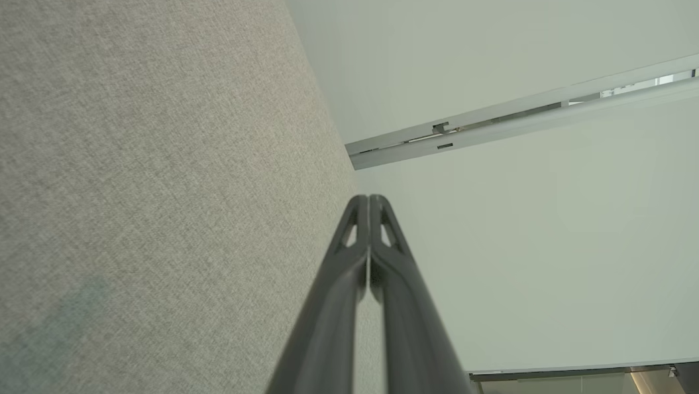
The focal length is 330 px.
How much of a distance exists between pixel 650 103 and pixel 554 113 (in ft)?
0.605

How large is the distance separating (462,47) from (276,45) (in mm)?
442

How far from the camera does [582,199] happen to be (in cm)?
72.9

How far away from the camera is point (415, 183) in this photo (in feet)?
2.631

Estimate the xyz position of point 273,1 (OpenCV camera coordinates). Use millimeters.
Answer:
(-80, -207, 332)

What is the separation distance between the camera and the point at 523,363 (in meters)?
1.136

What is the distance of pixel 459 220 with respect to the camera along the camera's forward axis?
0.846m

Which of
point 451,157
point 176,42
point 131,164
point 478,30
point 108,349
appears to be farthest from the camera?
point 451,157

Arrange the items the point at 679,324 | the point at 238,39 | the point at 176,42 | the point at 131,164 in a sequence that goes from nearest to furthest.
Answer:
1. the point at 131,164
2. the point at 176,42
3. the point at 238,39
4. the point at 679,324

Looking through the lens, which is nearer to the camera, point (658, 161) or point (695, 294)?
point (658, 161)

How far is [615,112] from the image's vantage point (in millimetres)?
631

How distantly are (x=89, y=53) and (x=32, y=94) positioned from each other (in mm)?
35

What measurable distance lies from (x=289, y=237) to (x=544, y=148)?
0.657 meters

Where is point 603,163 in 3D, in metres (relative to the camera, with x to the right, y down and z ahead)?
(0.565, -0.074, 0.677)

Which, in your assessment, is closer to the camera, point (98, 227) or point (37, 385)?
point (37, 385)

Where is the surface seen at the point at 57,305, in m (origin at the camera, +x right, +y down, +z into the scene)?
(-0.115, 0.043, 0.126)

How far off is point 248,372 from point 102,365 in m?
0.089

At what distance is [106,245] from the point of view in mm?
144

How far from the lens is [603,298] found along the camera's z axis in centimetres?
88.3

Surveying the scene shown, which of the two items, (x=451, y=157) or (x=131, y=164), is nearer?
(x=131, y=164)

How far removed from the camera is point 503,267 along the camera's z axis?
912 mm

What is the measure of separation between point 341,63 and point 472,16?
26.7 cm

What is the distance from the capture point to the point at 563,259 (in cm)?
85.7
